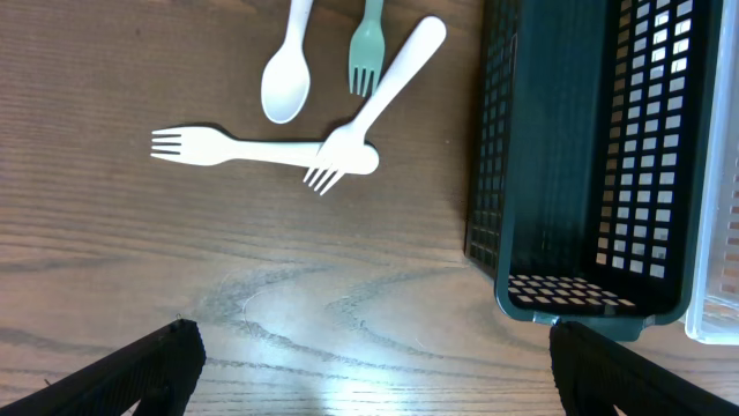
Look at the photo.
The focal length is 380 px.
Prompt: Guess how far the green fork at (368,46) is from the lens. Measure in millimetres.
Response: 274

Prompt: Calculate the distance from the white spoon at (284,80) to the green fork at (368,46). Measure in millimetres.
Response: 66

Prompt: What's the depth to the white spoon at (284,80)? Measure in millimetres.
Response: 264

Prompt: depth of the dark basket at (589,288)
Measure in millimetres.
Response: 268

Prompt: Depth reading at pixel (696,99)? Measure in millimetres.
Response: 227

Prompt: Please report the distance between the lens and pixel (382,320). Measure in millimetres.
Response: 292

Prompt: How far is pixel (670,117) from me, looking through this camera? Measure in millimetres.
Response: 244

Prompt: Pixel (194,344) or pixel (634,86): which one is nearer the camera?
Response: pixel (194,344)

